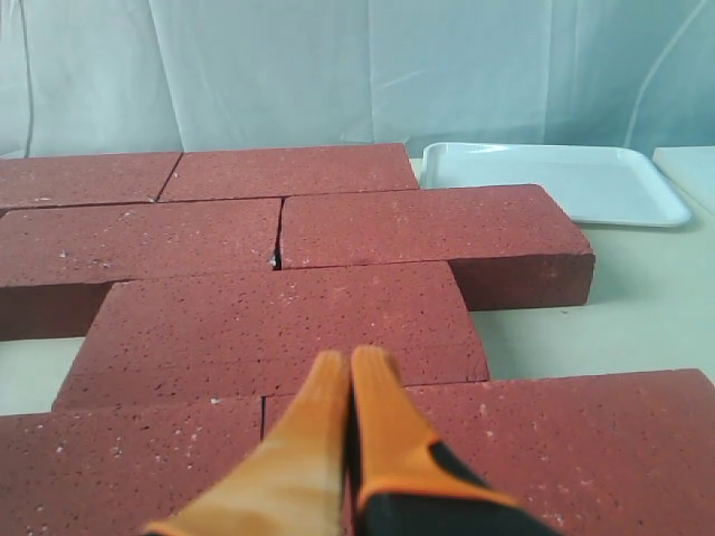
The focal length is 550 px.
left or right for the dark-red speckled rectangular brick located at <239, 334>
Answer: To grasp the dark-red speckled rectangular brick located at <239, 334>, the jaws have to slide left.
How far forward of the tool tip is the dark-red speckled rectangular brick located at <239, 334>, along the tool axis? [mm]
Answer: Only counting the approach direction, the dark-red speckled rectangular brick located at <239, 334> is forward of the fingertip plane by 196 millimetres.
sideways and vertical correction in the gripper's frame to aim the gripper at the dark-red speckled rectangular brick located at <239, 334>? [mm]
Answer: To center the dark-red speckled rectangular brick located at <239, 334> on the tool axis, the gripper moves 68 millimetres to the left and 97 millimetres down.
